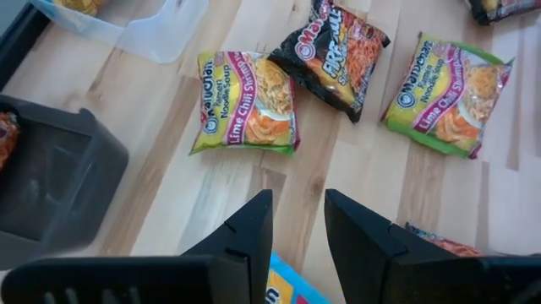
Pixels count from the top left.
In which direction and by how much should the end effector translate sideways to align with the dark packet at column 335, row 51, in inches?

Right: 2 in.

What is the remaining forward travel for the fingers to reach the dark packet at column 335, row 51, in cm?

22 cm.

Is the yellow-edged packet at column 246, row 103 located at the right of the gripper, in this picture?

No.

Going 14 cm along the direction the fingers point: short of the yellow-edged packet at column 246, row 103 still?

Yes.

